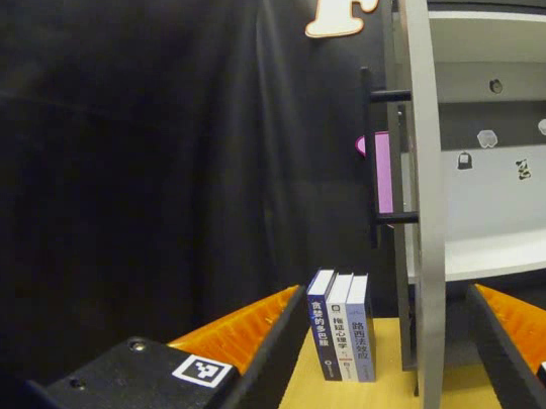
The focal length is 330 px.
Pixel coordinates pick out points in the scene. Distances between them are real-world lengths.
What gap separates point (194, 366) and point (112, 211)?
0.50 meters

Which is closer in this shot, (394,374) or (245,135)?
(394,374)

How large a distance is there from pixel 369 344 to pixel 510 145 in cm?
53.2

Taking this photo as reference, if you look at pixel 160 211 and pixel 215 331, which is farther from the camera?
pixel 160 211

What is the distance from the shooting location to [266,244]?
0.88 meters

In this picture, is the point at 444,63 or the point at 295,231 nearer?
the point at 444,63

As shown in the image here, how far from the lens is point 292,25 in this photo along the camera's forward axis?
0.74 meters

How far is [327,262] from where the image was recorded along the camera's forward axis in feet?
2.72

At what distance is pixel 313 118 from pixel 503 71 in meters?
0.46

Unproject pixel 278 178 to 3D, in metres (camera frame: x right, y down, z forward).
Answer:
(0.014, -0.074, 0.818)

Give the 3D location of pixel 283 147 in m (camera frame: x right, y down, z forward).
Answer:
(0.025, -0.159, 0.801)

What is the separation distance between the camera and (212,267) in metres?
0.78

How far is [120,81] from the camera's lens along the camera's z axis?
49.9 cm

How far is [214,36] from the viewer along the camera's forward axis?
0.76 m

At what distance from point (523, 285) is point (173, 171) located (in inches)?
33.23

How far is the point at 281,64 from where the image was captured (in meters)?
0.76

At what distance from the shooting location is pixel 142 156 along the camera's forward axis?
1.906 ft

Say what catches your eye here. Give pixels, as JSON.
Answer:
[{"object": "white shelves", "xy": [539, 251]}]
